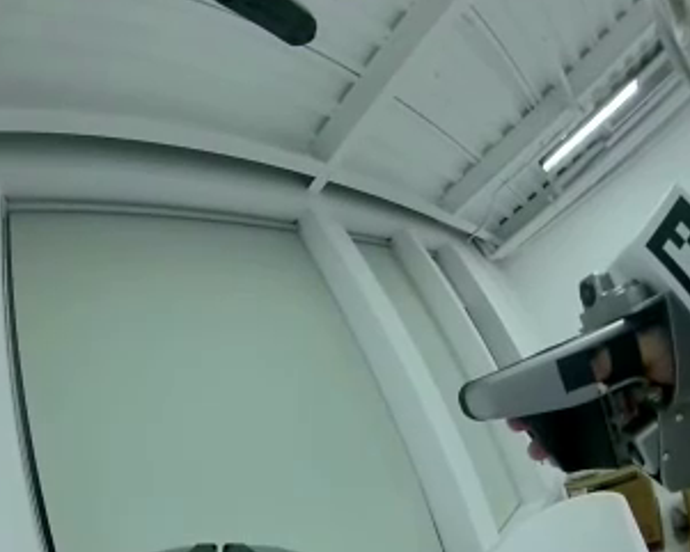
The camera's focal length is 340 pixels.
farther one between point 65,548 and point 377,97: point 377,97
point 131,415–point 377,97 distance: 74.6 inches
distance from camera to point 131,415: 30.7 inches
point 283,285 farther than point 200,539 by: 38.3 inches
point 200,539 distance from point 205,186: 56.0 inches
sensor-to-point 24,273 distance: 32.2 inches
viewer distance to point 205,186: 59.5 inches
